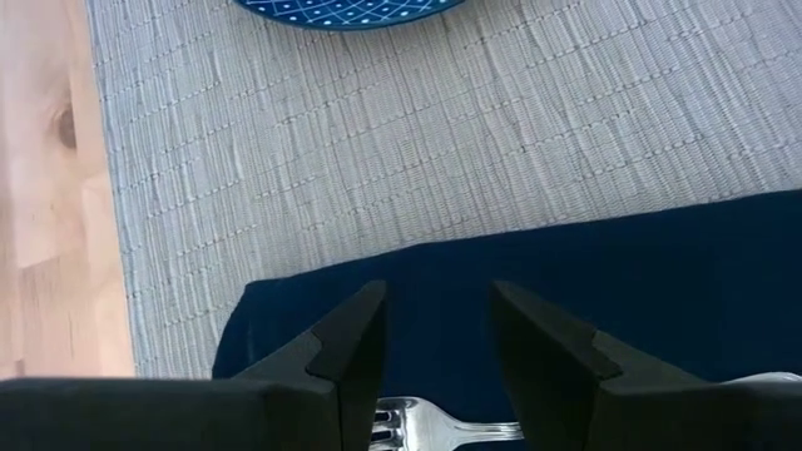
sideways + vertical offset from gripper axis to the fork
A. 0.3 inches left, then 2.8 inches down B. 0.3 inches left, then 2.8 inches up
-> A.
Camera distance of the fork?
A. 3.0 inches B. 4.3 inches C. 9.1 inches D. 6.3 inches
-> D.
